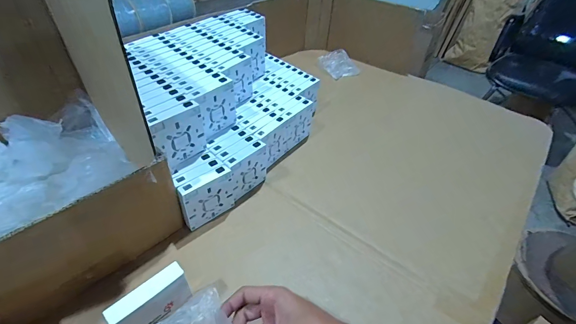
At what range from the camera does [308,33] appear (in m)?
1.070

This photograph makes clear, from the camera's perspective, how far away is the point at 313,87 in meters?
0.726

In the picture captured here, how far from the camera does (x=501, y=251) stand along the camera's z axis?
0.512 meters

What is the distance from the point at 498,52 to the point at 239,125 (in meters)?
1.821

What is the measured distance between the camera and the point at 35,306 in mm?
352

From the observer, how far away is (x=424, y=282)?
1.449ft

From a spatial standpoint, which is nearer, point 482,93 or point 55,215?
point 55,215

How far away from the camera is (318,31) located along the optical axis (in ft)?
3.463

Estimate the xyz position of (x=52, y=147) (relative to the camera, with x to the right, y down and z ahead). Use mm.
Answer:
(-360, -23, 455)

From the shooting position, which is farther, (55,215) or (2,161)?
(2,161)

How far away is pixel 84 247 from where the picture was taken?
0.374m

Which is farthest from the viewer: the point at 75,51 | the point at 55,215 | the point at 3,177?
the point at 75,51

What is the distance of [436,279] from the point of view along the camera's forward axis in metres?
0.451

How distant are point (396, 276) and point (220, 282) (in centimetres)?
25.9

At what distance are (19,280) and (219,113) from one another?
350 millimetres

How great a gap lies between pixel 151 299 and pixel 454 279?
41.3cm

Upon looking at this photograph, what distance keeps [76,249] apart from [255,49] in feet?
1.644

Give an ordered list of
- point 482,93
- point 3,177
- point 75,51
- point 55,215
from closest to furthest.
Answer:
point 55,215
point 3,177
point 75,51
point 482,93

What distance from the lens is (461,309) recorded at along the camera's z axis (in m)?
0.421

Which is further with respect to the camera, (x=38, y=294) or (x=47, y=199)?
(x=47, y=199)

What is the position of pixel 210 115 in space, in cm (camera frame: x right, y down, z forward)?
(-13.4, -8.1, 52.5)

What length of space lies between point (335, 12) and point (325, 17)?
0.038 meters

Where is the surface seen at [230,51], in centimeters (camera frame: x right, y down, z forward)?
(-11.6, -22.3, 61.4)
